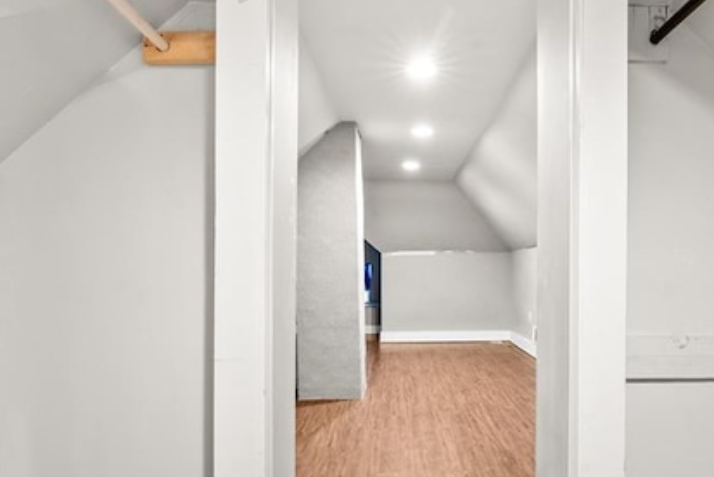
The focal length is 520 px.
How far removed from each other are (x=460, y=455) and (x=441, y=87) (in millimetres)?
2233

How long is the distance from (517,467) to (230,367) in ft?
6.09

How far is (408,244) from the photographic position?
7570 millimetres

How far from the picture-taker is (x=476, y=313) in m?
7.54

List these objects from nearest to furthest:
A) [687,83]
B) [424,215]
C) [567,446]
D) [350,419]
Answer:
[567,446]
[687,83]
[350,419]
[424,215]

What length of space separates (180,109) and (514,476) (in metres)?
2.22

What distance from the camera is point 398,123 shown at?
421 centimetres

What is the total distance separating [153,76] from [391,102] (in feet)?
6.71

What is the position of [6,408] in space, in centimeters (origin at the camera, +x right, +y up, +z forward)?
(-115, -57, 182)

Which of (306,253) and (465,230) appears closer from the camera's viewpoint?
(306,253)

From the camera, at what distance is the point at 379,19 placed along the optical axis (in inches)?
97.0

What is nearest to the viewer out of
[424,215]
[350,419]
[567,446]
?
[567,446]

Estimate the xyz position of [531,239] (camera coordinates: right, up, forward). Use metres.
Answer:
(2.09, -0.01, 6.00)

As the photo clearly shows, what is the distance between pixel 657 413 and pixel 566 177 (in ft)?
3.05

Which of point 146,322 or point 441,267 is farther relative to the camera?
point 441,267

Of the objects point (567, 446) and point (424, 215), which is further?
point (424, 215)

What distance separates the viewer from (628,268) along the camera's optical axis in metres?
1.76

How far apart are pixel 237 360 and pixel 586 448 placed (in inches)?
40.0

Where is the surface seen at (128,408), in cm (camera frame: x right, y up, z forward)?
(-76, -58, 180)

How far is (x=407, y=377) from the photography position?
5094 mm

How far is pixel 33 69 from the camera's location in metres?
1.65

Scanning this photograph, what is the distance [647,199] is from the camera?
1.78 meters

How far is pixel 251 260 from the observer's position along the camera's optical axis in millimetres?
1489
